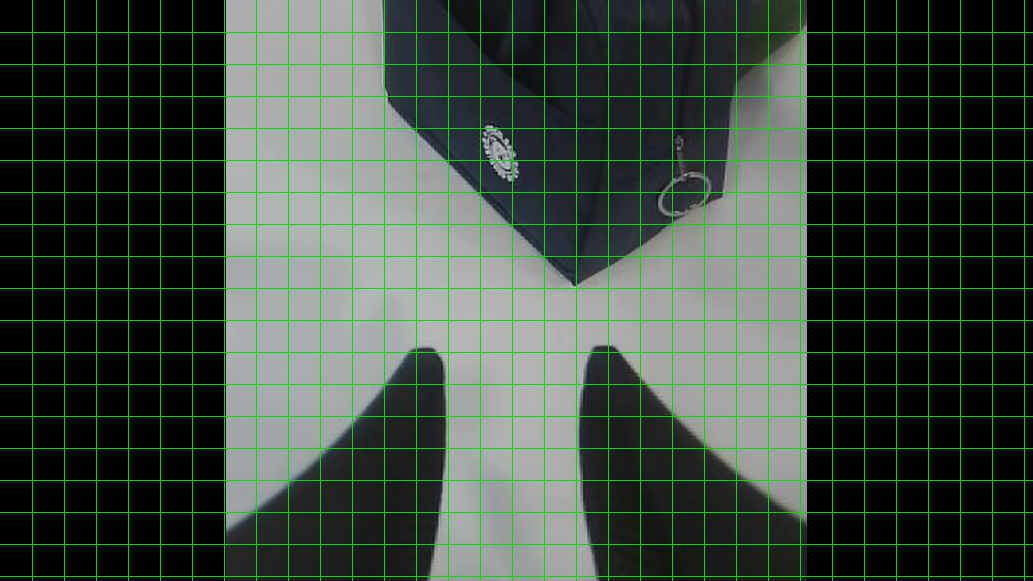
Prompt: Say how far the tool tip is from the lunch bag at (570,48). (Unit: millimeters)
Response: 165mm

